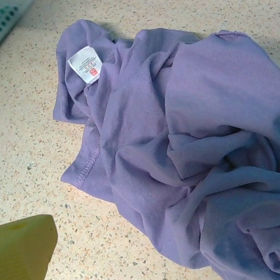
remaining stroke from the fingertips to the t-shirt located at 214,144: 7.3 centimeters
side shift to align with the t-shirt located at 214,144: 3.0 centimeters right
